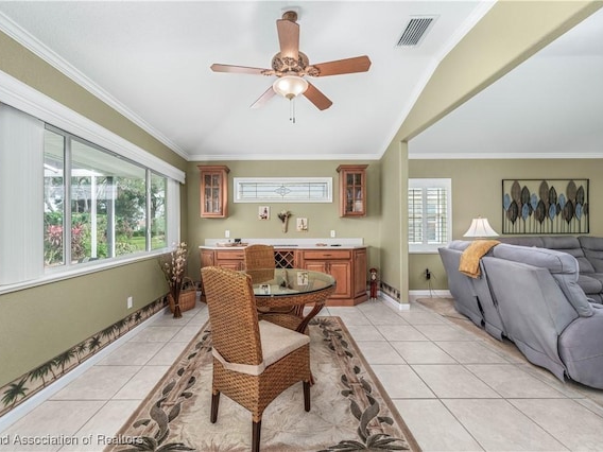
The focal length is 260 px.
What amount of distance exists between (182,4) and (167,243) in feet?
9.96

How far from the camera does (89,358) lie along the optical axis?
221 centimetres

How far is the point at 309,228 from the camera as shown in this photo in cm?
475

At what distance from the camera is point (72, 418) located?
5.31 ft

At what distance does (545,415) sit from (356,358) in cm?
128

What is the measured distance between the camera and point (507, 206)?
482 cm

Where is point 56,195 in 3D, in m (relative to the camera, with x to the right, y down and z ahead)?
(-2.02, -0.25, 2.05)

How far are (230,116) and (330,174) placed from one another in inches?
79.9

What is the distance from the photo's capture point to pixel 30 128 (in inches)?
68.8

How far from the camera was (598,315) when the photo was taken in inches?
79.9

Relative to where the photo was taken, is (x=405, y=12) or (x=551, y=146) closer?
(x=405, y=12)

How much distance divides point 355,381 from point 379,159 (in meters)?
3.76

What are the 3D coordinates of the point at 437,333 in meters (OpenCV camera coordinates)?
(1.55, 1.23, 3.07)

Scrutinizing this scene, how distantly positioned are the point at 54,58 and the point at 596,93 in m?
5.96

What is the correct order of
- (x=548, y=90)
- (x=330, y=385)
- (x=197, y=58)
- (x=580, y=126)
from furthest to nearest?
(x=580, y=126)
(x=548, y=90)
(x=197, y=58)
(x=330, y=385)

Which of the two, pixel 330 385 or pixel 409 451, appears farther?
pixel 330 385

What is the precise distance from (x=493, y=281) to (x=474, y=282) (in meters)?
0.42

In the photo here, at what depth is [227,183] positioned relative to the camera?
460cm

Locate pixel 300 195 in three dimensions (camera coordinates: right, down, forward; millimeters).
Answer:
(-27, -551, 4758)

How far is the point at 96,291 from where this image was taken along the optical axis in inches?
92.3

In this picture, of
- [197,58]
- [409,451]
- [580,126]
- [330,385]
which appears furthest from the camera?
[580,126]

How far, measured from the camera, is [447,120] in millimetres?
4056

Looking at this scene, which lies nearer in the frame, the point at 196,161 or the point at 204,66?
the point at 204,66
